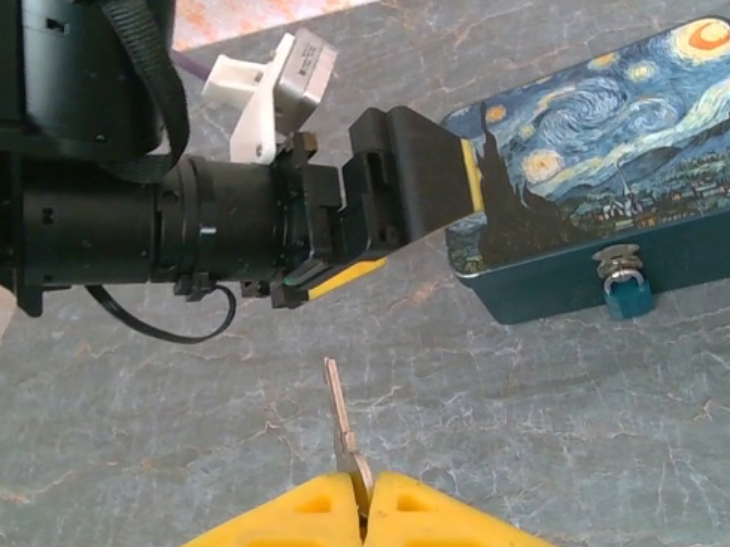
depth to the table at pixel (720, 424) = 30 centimeters.
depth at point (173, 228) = 24 centimeters.
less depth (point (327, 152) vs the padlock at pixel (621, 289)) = The padlock at pixel (621, 289).
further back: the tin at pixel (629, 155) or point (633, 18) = Point (633, 18).
